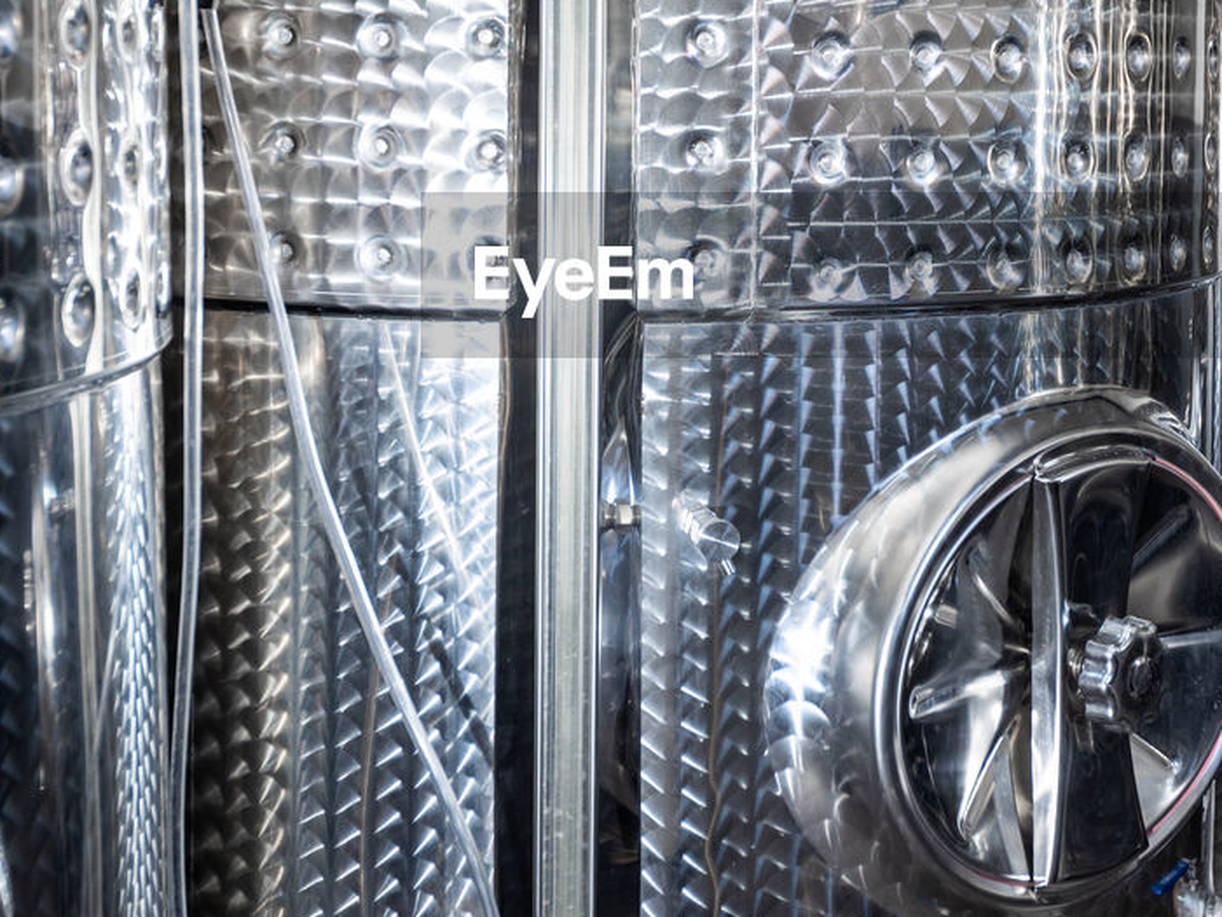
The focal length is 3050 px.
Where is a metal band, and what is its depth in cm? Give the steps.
Pixel: (924, 95)
Opposite edges: (638, 86), (1219, 103)
Span in pixels = √((1219 − 638)² + (103 − 86)²) = 581 px
Actual span ≈ 51.1 cm
Depth = focal length × actual span / span in pixels = 3050 × 51.1 / 581 = 268.3 cm
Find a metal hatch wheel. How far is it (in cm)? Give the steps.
Pixel: (1018, 662)
Opposite edges: (875, 900), (1165, 413)
Span in pixels = √((1165 − 875)² + (900 − 413)²) = 567 px
Actual span ≈ 49.8 cm
Depth = focal length × actual span / span in pixels = 3050 × 49.8 / 567 = 267.9 cm
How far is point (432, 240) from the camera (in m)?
2.761
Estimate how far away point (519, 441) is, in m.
2.801
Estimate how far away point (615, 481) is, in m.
2.703
